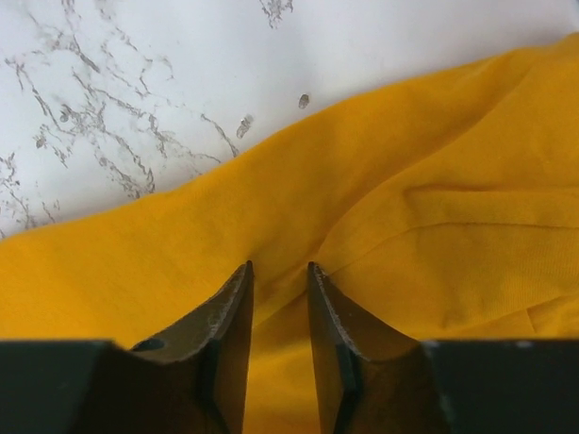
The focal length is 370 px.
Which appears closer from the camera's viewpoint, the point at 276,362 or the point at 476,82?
the point at 476,82

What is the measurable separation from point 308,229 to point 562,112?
0.099 meters

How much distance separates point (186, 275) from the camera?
6.14 inches

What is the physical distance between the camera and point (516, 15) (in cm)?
13.8

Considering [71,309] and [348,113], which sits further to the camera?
[71,309]

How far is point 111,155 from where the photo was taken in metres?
0.160

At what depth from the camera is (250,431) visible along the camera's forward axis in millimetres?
160

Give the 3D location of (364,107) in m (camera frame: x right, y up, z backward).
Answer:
(0.029, 0.042, -0.141)

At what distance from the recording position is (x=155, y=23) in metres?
0.152

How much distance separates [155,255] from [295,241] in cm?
6.0

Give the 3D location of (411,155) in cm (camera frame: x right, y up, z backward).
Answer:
(4.7, 2.4, -14.4)

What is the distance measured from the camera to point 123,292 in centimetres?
16.0

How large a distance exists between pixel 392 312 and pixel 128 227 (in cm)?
11.4

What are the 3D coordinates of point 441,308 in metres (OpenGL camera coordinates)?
(0.060, -0.036, -0.144)

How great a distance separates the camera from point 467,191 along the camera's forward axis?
13.9cm

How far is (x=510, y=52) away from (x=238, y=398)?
0.145 m

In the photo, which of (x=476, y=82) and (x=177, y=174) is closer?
(x=476, y=82)

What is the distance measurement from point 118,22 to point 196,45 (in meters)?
0.036

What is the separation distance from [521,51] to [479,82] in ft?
0.055

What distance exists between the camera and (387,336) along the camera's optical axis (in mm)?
78

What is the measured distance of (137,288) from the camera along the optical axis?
0.159m
